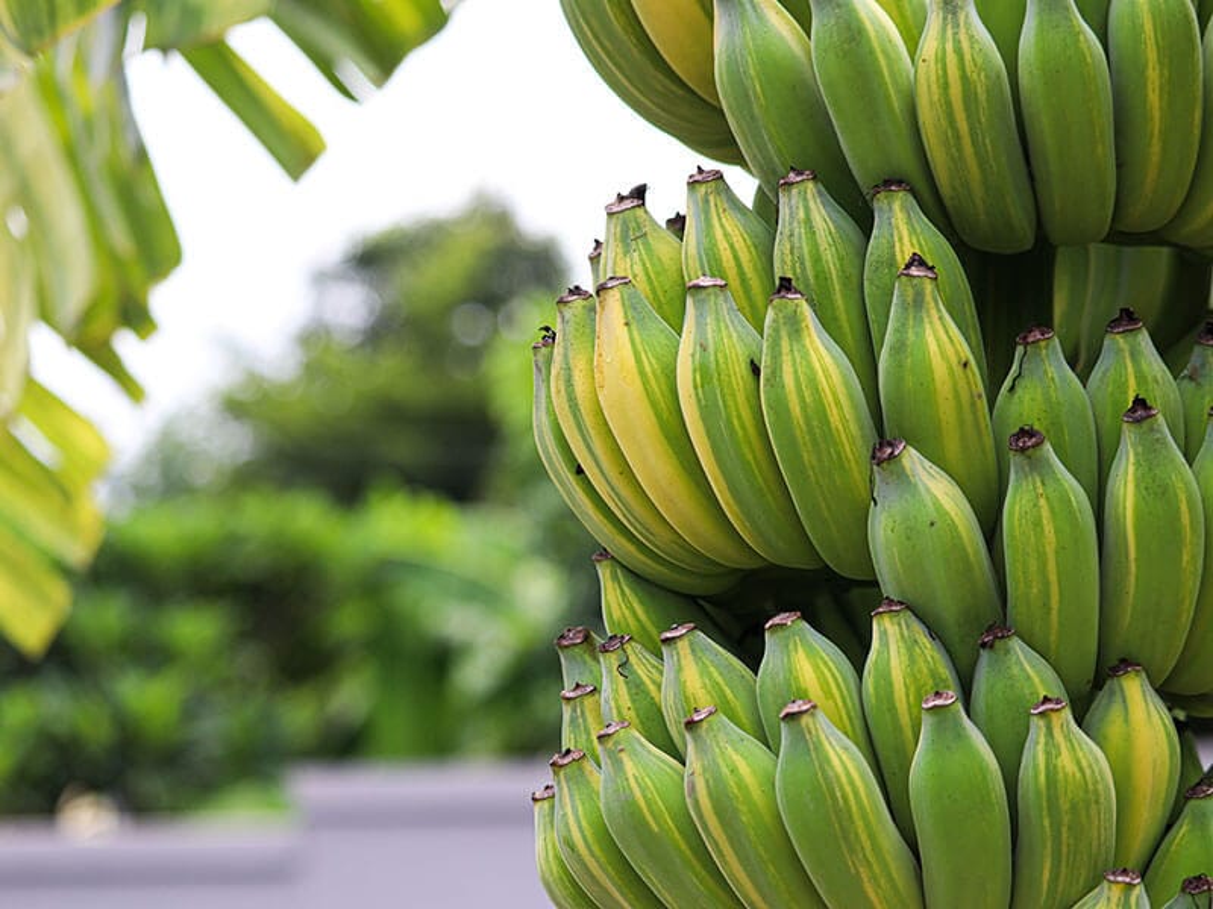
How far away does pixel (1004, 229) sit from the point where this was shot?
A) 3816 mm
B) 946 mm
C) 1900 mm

B)

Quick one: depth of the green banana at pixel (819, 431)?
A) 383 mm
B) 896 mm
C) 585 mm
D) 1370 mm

B)

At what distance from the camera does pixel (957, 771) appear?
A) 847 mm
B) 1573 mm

A)

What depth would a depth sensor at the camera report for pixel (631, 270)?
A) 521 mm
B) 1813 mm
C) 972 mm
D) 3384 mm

C)

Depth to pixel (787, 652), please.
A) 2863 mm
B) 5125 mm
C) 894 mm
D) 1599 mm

C)

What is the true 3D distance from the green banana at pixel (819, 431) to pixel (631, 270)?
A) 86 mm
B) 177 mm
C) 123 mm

C)

